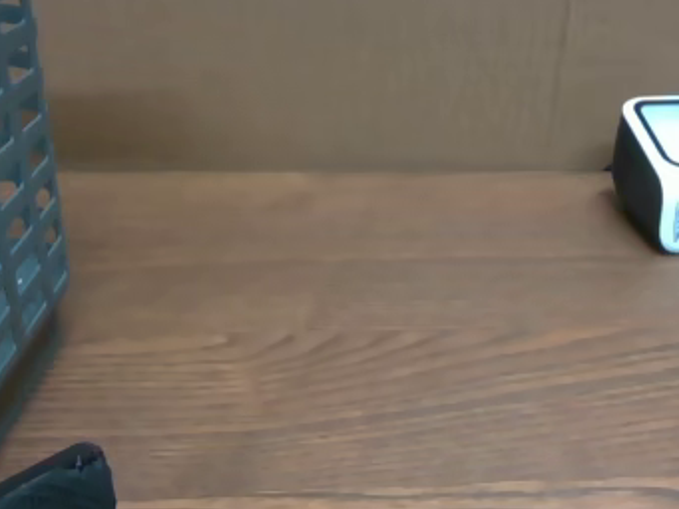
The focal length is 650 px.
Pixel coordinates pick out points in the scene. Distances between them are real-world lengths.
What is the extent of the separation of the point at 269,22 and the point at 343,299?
0.275m

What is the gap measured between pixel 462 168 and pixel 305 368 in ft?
1.047

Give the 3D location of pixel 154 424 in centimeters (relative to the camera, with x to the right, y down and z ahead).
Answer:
(-9.3, 8.7, 34.9)

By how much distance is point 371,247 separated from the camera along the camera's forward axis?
49.6cm

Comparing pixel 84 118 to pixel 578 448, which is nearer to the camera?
pixel 578 448

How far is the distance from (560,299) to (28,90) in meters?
0.329

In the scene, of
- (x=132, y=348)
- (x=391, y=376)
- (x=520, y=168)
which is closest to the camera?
(x=391, y=376)

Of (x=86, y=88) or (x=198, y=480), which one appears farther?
(x=86, y=88)

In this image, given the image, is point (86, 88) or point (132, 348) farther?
point (86, 88)

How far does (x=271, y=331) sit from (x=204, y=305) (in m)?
0.056

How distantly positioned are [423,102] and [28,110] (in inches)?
13.31

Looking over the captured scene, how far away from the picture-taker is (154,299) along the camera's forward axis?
0.450 m

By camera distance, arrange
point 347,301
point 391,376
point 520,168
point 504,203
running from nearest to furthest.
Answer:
1. point 391,376
2. point 347,301
3. point 504,203
4. point 520,168

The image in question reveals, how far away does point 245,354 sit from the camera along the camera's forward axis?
15.52 inches

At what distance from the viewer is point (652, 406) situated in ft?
1.091

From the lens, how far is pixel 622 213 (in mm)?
527

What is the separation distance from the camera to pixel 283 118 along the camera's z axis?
0.616m

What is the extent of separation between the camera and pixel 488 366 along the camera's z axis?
371mm

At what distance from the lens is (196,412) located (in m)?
0.355

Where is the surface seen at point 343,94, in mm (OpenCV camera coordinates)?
(5, -147, 600)

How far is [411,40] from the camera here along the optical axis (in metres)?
0.570

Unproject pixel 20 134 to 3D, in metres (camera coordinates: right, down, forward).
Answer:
(-0.148, -0.057, 0.329)

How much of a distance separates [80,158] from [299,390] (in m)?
0.401
